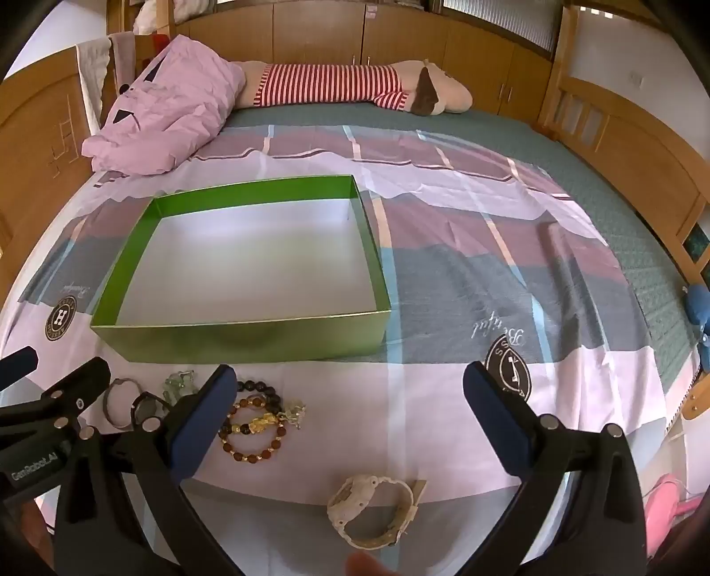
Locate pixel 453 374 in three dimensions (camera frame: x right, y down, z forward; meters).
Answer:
(0.100, 0.085, 0.245)

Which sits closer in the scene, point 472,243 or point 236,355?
point 236,355

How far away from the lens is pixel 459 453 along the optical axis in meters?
0.196

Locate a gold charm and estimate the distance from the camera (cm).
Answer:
[254, 423], 19.7 cm

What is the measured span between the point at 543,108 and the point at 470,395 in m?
1.791

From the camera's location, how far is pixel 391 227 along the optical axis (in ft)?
1.227

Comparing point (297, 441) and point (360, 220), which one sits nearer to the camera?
point (297, 441)

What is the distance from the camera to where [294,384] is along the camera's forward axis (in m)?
0.232

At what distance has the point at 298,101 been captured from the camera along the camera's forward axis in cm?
82.1

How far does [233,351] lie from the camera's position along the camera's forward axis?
8.55 inches

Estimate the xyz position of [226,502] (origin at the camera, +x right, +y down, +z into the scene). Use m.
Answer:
(-0.103, 0.178, 0.156)

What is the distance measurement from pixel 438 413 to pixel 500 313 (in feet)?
0.471

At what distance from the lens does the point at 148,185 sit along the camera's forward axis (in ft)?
1.466

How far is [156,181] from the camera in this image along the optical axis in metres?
0.455

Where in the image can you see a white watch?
[375, 510]

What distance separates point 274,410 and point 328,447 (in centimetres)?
5.5

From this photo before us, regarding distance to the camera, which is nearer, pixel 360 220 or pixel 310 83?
pixel 360 220

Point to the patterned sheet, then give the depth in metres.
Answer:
(510,275), 0.324 metres

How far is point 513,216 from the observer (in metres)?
0.435

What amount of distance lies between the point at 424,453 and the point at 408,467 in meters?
0.019
